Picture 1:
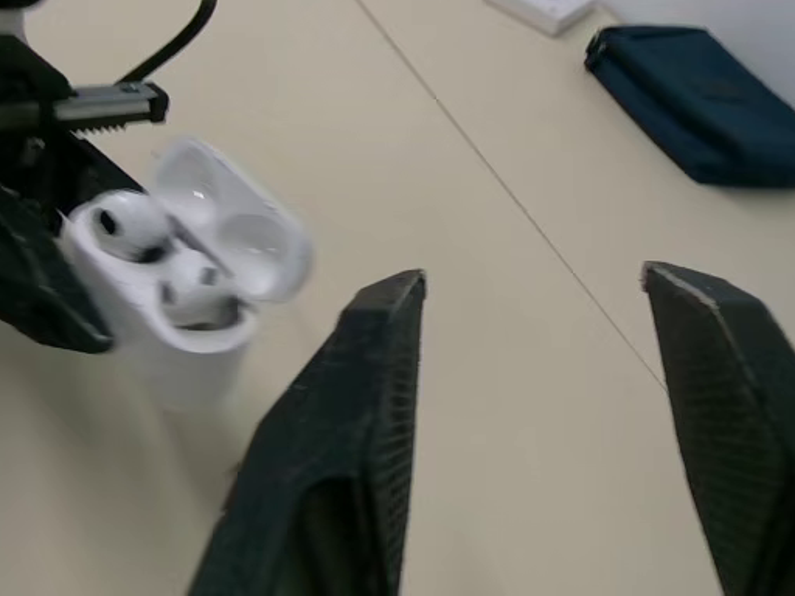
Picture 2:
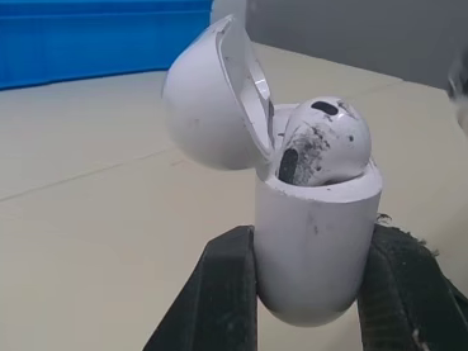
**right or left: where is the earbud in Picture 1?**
left

